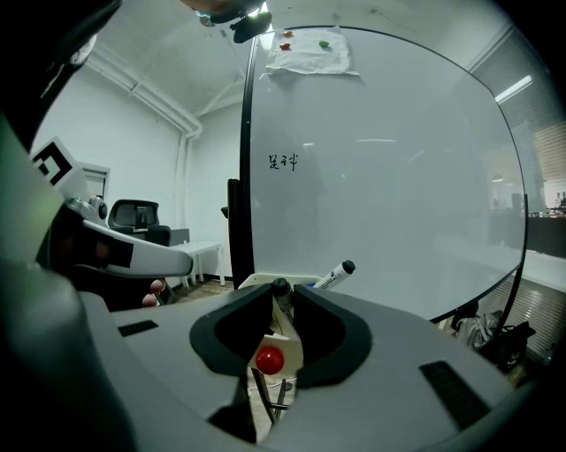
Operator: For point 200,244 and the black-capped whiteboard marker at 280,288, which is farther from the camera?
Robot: point 200,244
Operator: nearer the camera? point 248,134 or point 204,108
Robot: point 248,134
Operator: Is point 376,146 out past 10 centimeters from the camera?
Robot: yes
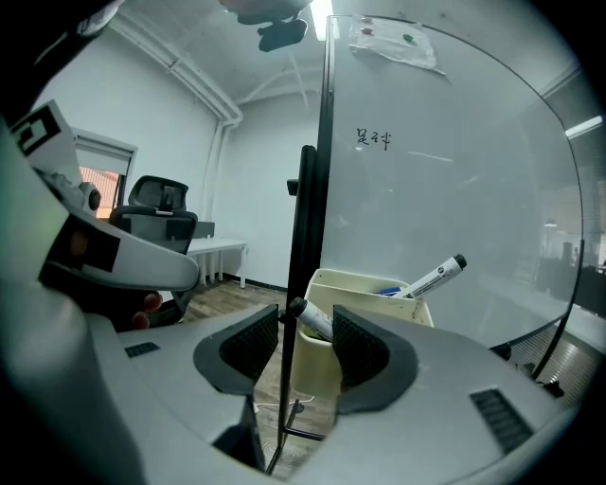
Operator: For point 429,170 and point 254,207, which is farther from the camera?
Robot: point 254,207
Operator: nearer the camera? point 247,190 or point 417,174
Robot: point 417,174
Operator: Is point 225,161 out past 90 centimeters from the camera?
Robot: yes
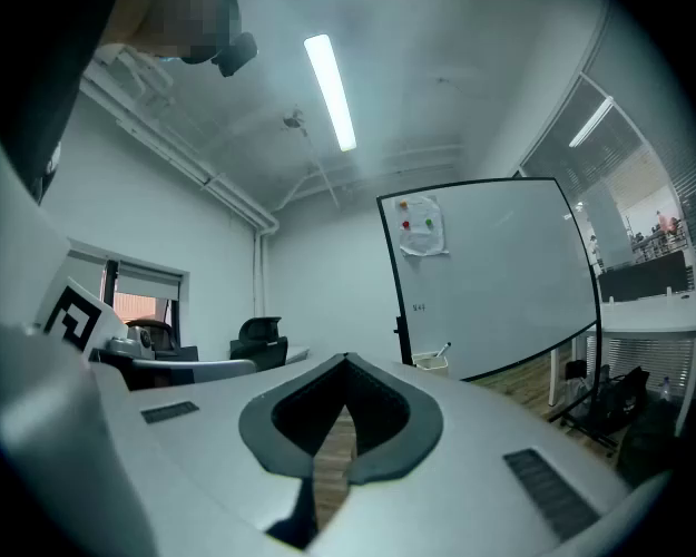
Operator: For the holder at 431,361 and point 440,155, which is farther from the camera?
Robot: point 440,155
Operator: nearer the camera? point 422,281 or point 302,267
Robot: point 422,281
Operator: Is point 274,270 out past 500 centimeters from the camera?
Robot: no
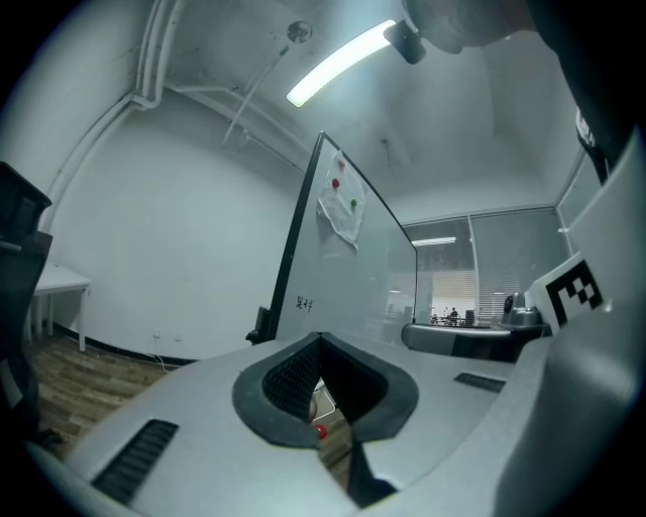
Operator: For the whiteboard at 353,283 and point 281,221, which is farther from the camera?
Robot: point 281,221
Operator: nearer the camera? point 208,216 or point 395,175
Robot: point 208,216
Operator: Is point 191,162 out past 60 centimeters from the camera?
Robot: yes
